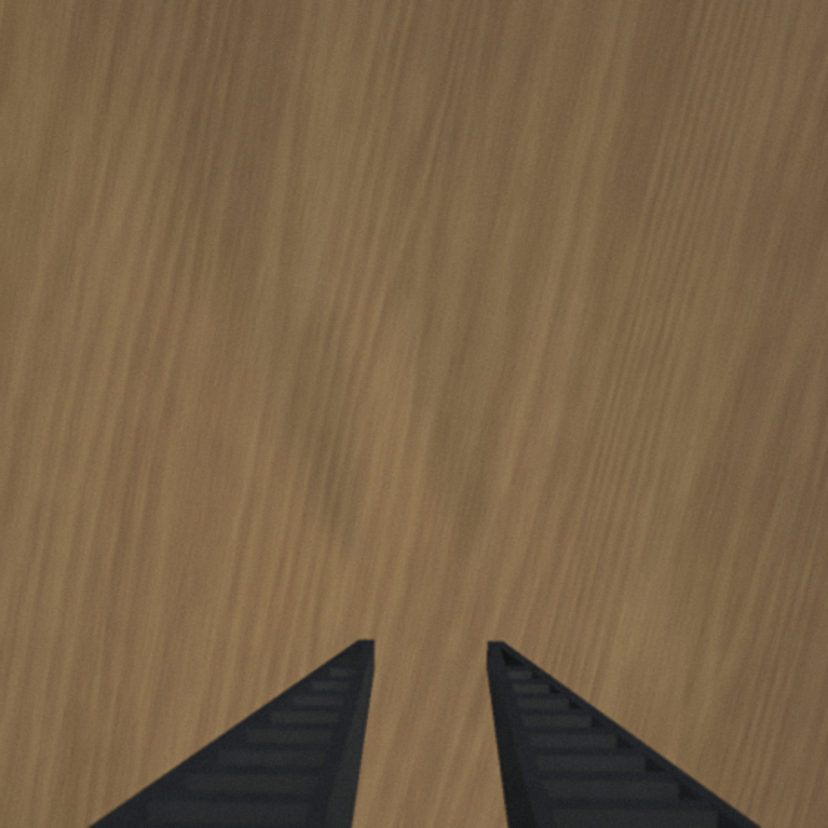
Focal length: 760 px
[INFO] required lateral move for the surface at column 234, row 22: Left.
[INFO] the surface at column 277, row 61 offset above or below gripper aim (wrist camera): 0.12 meters up.
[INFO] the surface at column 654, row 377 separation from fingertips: 0.07 meters.
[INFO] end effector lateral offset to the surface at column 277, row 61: 0.03 meters to the left.
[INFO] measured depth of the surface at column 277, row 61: 0.15 meters.
